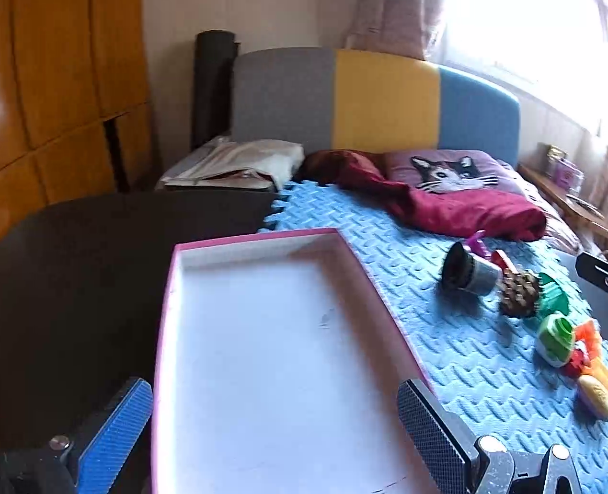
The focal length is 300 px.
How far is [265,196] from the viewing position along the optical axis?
50.9cm

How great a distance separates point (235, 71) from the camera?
3.149 ft

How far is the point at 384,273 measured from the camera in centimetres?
33.4

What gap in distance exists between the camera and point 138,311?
0.279m

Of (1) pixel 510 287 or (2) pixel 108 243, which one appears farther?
(2) pixel 108 243

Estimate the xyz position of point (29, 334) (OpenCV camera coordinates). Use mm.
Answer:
(-340, 94, 234)

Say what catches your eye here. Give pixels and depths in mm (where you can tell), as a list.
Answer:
- cone [521, 293]: 262 mm
- dark table [61, 265]: 354 mm
- pink-rimmed white tray [176, 322]: 247 mm
- blue foam mat [458, 361]: 234 mm
- cup [468, 269]: 286 mm
- green ring [556, 339]

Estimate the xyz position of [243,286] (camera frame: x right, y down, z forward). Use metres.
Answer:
(-0.063, 0.040, 0.297)

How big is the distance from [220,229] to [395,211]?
0.274 metres

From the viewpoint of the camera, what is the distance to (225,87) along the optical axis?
1034 mm

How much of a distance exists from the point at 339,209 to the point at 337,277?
0.577 feet

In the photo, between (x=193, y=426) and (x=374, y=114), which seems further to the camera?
(x=374, y=114)

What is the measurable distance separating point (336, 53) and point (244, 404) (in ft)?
3.578

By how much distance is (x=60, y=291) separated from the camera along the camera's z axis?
0.991 feet

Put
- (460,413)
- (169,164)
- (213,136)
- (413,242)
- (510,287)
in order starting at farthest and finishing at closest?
(169,164)
(213,136)
(413,242)
(510,287)
(460,413)

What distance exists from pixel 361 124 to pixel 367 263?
77.3cm

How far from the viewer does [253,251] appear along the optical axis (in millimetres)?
333

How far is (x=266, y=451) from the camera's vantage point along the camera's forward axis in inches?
6.34
